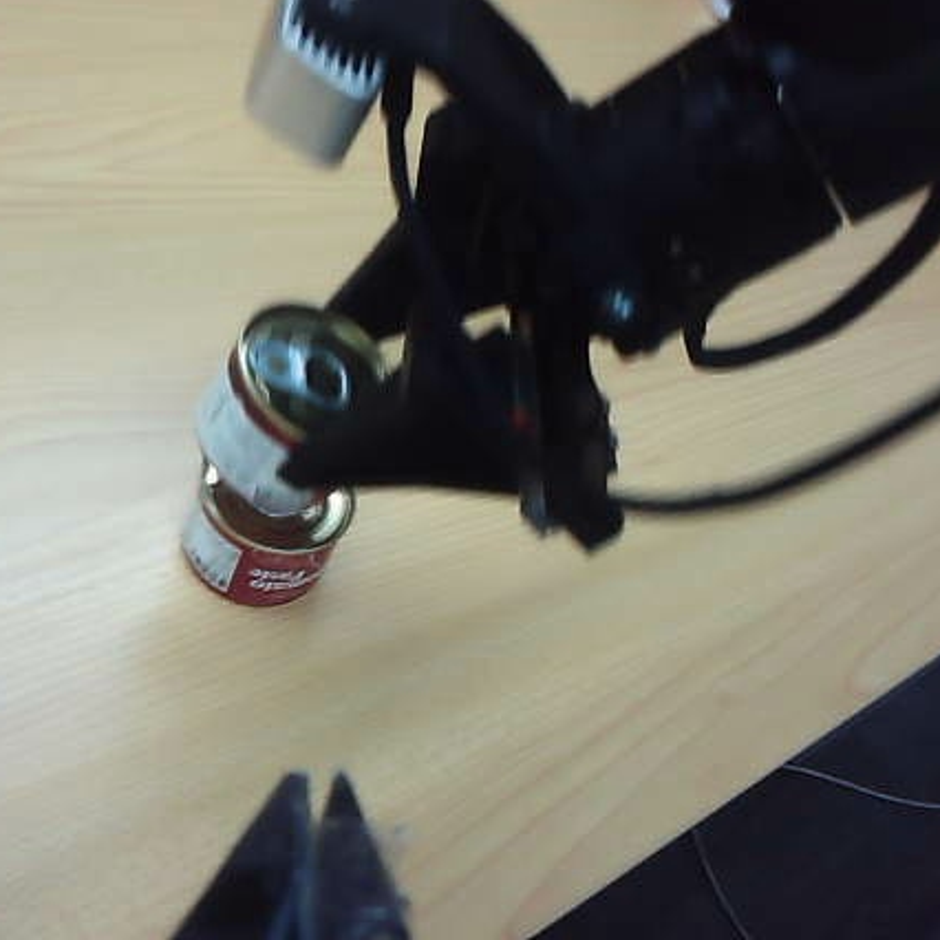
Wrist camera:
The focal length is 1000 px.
* **distance from fingertips to the standing can seen at <261, 557>:** 0.240 metres.
* **the held can seen at <279, 400> lateral position vs fingertips:** Left: 0.031 metres.
* **jaw tips to the held can seen at <279, 400> forward along the gripper's pointing direction:** 0.187 metres.
